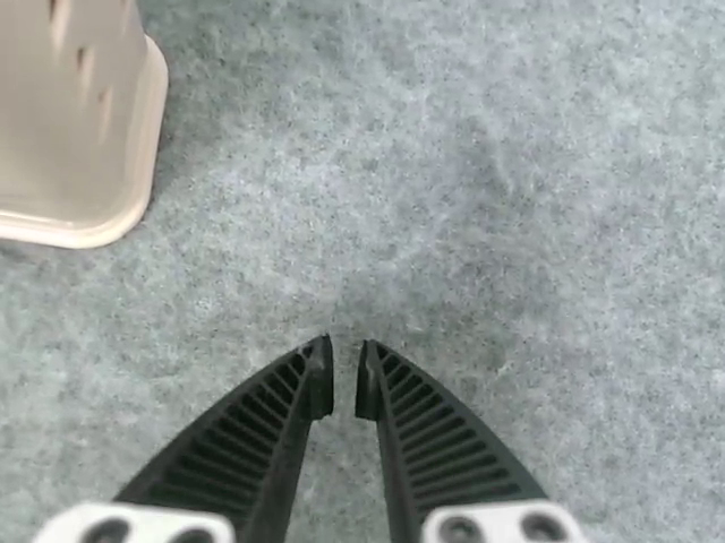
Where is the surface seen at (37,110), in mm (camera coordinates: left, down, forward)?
(57, -28, 93)

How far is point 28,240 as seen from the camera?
0.14 meters

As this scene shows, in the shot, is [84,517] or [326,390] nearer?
[84,517]

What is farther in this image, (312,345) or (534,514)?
(312,345)

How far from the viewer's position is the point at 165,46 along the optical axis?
16.3 centimetres

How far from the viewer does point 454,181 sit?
0.576 feet

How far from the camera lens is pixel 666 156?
7.68 inches

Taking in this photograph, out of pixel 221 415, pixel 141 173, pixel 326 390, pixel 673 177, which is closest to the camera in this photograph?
pixel 221 415

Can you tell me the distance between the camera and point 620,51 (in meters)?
0.20

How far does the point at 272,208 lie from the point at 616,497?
0.14m

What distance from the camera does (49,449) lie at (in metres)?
0.14

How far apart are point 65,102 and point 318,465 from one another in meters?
0.11

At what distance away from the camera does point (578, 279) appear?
0.18m

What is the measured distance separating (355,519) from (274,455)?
2.81 inches

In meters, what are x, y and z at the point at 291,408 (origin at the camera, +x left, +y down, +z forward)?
(0.013, 0.029, 0.105)

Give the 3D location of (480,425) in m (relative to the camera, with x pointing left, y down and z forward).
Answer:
(-0.023, 0.030, 0.097)

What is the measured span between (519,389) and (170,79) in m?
0.15

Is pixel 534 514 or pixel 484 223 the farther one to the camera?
pixel 484 223

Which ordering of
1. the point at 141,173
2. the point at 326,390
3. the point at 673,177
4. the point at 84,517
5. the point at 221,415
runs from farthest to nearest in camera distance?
the point at 673,177 > the point at 141,173 > the point at 326,390 > the point at 221,415 > the point at 84,517

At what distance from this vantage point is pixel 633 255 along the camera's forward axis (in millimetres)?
185

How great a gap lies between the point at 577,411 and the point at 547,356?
0.065ft

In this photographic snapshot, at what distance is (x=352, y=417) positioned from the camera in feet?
0.51

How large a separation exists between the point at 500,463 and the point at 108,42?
0.380 ft
